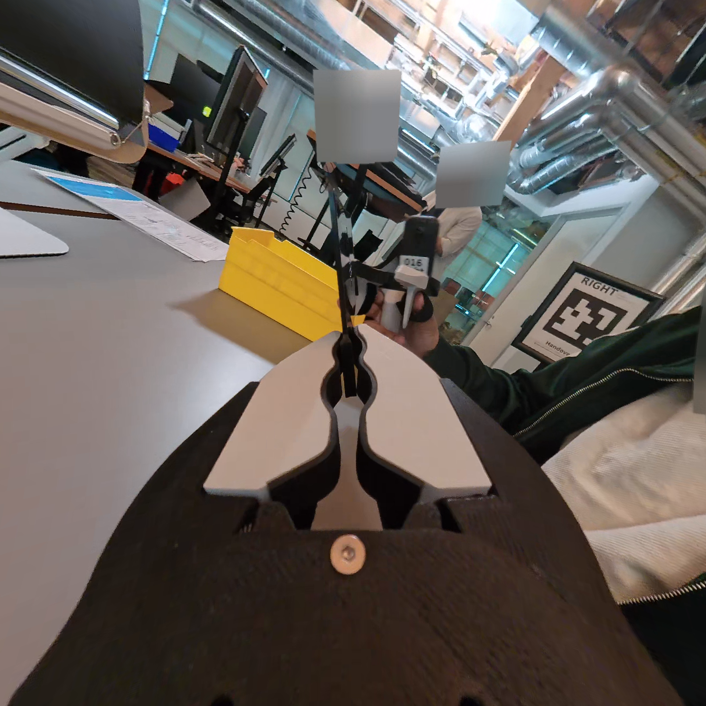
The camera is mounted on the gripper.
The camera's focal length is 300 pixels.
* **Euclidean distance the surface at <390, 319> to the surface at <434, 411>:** 287 mm.
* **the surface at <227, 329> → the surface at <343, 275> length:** 328 mm.
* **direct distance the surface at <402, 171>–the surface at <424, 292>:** 1764 mm.
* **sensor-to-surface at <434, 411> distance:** 84 mm.
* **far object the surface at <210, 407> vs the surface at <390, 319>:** The surface at <390, 319>.
